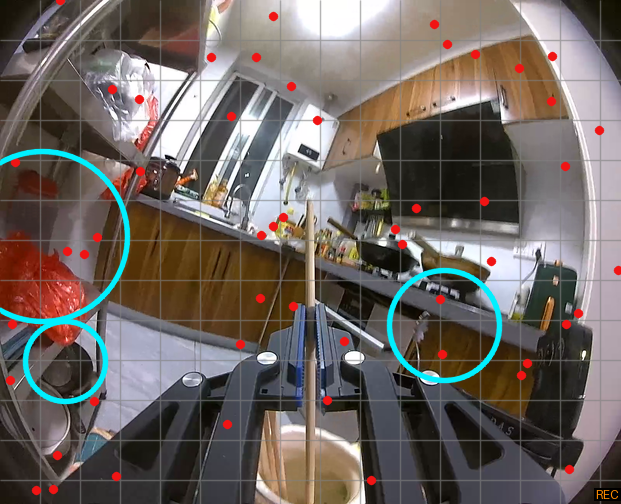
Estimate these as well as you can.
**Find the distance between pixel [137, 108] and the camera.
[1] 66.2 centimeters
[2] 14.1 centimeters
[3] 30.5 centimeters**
3

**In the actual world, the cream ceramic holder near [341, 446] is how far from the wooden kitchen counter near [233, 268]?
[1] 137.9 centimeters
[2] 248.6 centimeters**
1

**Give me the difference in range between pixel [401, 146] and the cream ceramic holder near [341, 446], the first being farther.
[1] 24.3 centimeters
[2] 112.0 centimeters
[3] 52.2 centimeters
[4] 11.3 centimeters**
2

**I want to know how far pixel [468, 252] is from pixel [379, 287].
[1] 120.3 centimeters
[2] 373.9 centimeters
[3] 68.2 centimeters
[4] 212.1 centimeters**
3

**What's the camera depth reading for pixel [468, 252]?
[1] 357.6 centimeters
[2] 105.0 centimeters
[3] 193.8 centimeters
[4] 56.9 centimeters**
2

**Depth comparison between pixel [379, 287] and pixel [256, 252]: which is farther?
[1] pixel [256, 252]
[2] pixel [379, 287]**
1

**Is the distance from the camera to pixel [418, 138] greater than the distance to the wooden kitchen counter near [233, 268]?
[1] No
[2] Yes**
1

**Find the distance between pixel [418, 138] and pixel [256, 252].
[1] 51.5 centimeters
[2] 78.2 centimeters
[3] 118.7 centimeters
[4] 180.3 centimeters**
3

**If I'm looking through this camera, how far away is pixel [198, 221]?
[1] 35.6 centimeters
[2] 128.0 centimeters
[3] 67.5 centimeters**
2

